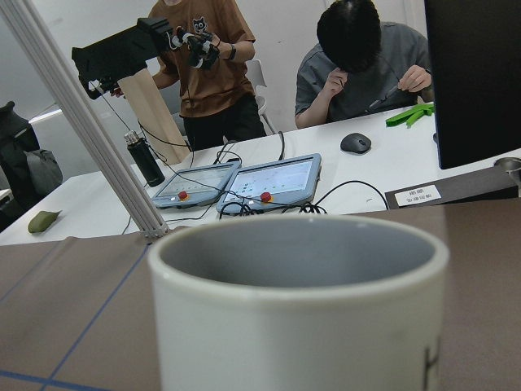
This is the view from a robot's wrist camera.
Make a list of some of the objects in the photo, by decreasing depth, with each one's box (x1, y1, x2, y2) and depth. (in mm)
dark green pouch: [28, 211, 61, 233]; 1516 mm
black bottle: [124, 131, 164, 187]; 1427 mm
teach pendant tablet: [151, 161, 240, 209]; 1258 mm
green plastic clip: [386, 103, 435, 127]; 1199 mm
black computer mouse: [340, 133, 371, 155]; 1137 mm
teach pendant tablet: [217, 154, 321, 214]; 1088 mm
black box: [385, 166, 519, 209]; 732 mm
aluminum profile post: [0, 0, 169, 238]; 684 mm
black monitor: [425, 0, 521, 169]; 572 mm
white mug: [148, 215, 449, 391]; 82 mm

